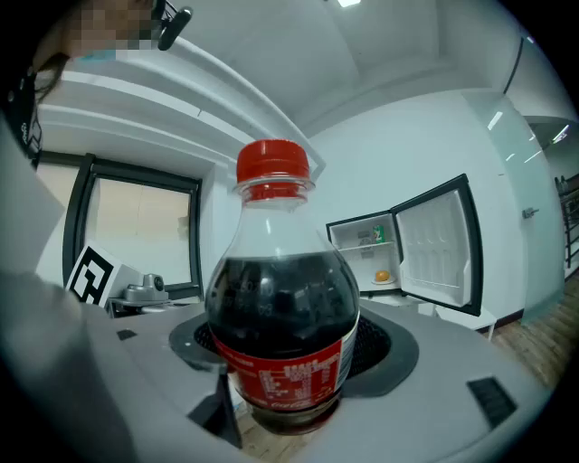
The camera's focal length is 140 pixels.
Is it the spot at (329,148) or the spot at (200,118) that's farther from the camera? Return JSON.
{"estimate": "spot at (329,148)"}

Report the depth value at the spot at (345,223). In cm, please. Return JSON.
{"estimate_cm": 80}

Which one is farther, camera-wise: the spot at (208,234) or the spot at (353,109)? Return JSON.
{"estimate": "spot at (353,109)"}

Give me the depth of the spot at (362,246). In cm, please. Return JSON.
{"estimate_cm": 84}

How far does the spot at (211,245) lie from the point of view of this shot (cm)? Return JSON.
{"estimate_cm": 85}

